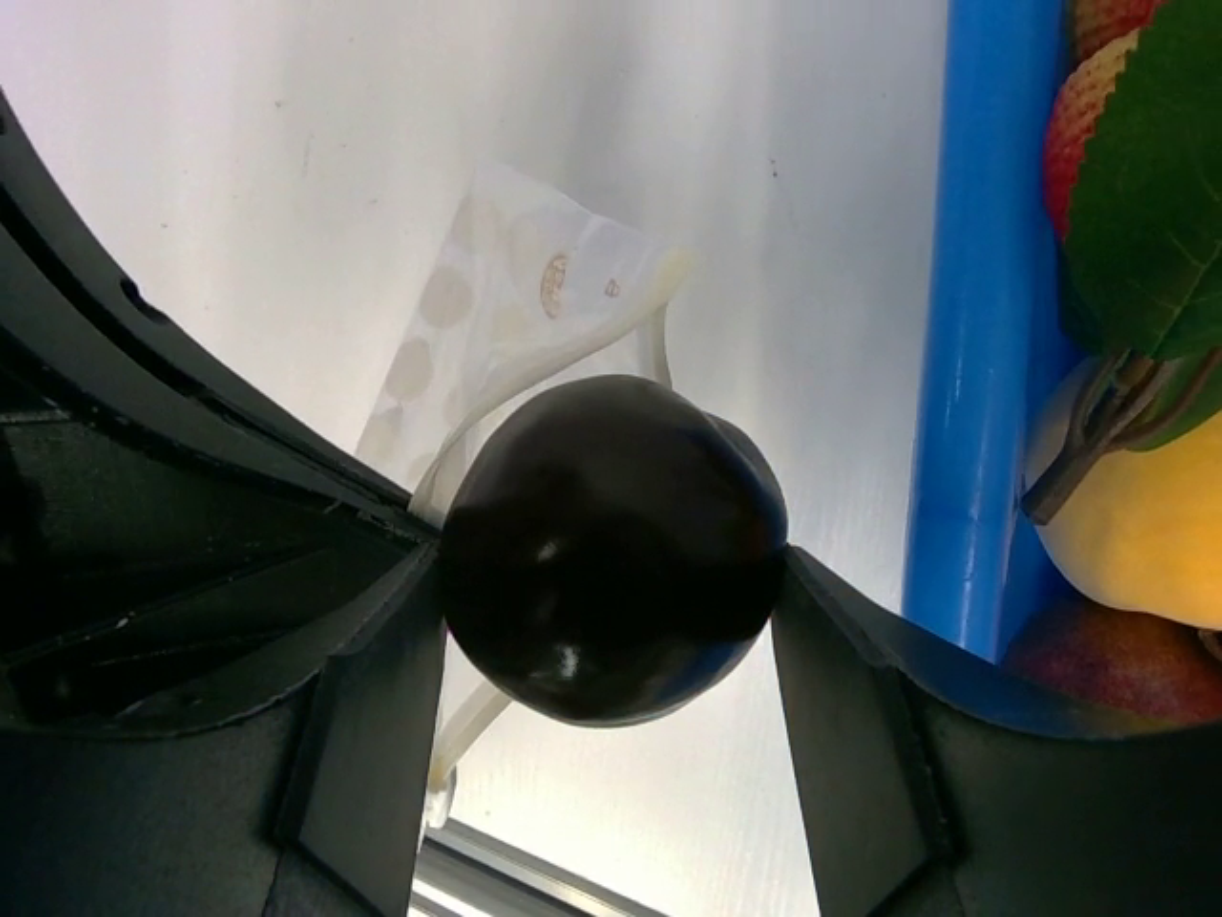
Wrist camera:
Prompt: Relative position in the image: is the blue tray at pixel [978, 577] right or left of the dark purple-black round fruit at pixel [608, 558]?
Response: right

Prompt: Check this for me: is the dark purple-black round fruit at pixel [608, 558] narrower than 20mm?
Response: no

